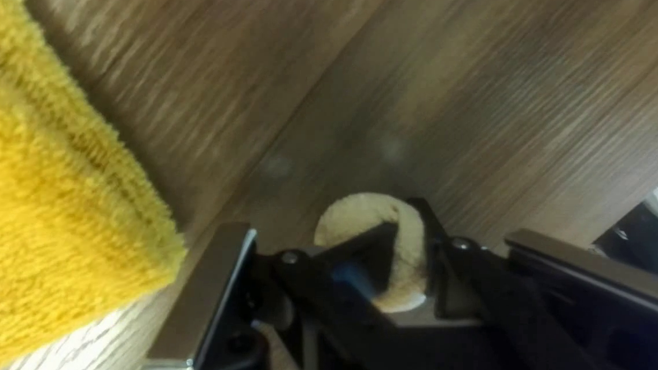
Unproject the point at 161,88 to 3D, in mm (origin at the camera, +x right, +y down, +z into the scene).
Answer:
(-50, -28, 126)

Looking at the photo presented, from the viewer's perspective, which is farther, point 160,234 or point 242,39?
point 160,234

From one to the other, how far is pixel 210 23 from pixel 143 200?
0.061 m

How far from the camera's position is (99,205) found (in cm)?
13.4

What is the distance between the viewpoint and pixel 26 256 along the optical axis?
13.9cm

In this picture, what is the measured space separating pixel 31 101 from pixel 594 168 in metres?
0.209

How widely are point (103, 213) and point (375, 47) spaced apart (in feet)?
0.332

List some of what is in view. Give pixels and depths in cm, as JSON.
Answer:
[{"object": "folded yellow cloth", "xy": [49, 215], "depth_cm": 13.2}]

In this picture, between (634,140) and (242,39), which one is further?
(634,140)

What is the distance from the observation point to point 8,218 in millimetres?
130

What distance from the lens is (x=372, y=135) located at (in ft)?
0.495

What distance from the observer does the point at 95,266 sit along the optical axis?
0.479ft

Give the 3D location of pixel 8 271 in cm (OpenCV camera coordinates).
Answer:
(-10.4, 2.8, 14.0)

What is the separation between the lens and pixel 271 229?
0.162 m

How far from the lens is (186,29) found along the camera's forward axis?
119mm

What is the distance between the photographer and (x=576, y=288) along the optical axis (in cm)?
11.5

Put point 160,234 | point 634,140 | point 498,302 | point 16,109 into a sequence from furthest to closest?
point 634,140, point 160,234, point 16,109, point 498,302

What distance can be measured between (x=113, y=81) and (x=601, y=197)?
8.07 inches
